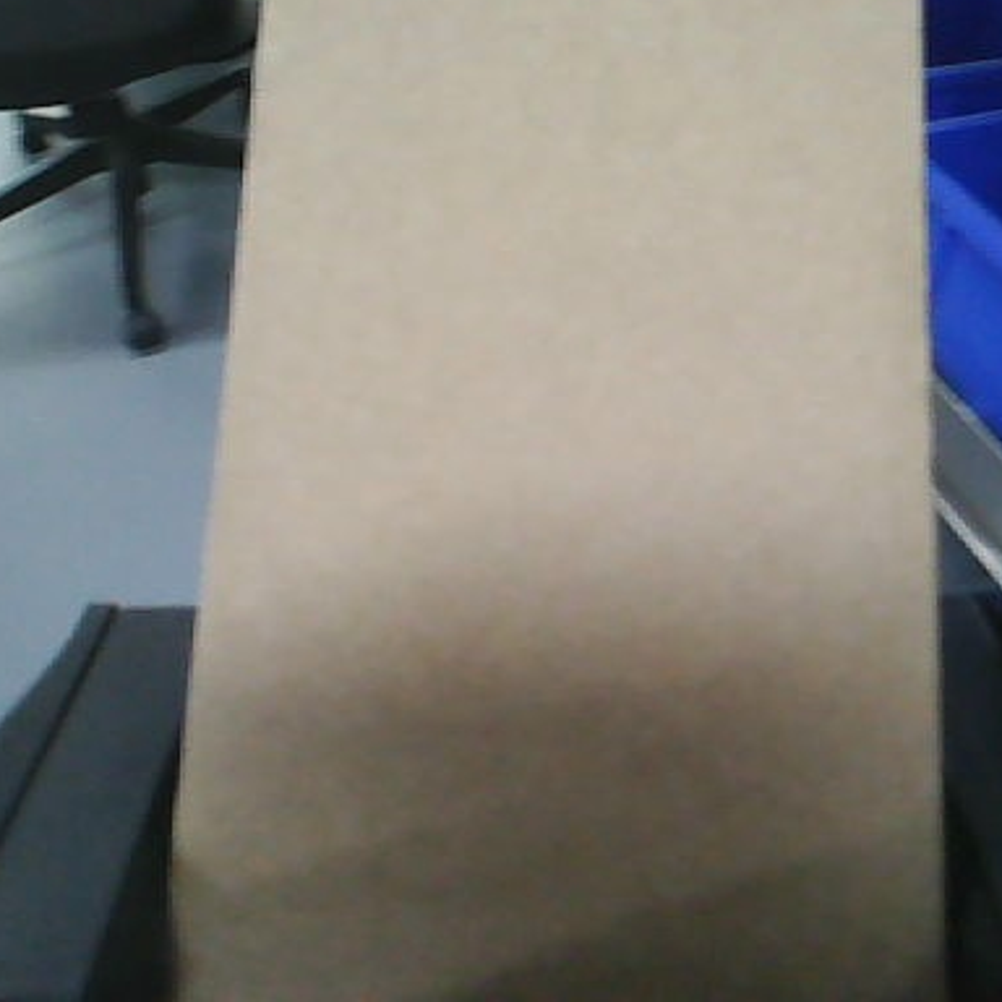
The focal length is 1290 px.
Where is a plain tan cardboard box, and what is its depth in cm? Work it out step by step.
Pixel: (564, 690)
Opposite edges: (230, 375), (925, 375)
Apparent size = 925 − 230 = 695 px
Actual size ≈ 4.5 cm
Distance = focal length × actual size / apparent size = 1290 × 4.5 / 695 = 8.4 cm
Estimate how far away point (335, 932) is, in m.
0.08
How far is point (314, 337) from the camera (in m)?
0.08
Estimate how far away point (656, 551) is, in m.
0.08
